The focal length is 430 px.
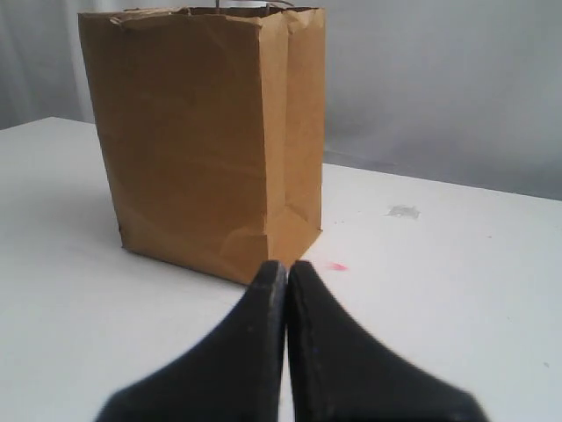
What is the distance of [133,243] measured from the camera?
51.7 centimetres

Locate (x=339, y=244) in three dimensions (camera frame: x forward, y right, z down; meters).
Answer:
(0.539, 0.074, 0.064)

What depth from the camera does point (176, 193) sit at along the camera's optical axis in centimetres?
44.9

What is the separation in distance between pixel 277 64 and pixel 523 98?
506 millimetres

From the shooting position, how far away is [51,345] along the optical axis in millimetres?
395

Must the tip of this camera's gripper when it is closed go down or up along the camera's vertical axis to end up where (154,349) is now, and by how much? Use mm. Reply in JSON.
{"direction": "down", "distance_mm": 105}

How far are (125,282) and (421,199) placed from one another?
0.430 meters

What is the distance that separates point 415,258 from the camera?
50.8cm

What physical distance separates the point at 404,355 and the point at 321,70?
11.58 inches

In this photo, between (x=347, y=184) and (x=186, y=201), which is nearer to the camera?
(x=186, y=201)

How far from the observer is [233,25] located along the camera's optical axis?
35.0 cm

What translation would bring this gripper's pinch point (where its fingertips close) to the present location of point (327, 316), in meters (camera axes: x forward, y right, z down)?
(-0.035, 0.008, -0.010)

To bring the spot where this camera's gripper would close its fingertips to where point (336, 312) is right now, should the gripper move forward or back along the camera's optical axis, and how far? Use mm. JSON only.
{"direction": "back", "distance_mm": 32}

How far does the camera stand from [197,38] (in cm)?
36.7

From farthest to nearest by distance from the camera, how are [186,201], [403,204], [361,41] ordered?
1. [361,41]
2. [403,204]
3. [186,201]

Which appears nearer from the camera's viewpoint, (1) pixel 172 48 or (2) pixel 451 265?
(1) pixel 172 48

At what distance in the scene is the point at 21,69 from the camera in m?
1.359

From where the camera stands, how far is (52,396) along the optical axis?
0.345m

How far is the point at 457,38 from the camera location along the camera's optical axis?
71.9 cm

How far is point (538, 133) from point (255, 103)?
55.3cm

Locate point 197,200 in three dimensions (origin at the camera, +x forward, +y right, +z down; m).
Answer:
(0.437, -0.084, 0.006)

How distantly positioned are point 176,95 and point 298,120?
4.81 inches

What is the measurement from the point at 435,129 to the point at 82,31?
60.4 cm

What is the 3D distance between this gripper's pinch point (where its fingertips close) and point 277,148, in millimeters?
298

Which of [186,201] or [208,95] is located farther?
[186,201]

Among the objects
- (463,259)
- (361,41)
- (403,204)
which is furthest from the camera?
(361,41)

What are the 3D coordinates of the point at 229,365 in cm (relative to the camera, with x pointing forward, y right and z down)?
(6.6, -0.8, 2.6)
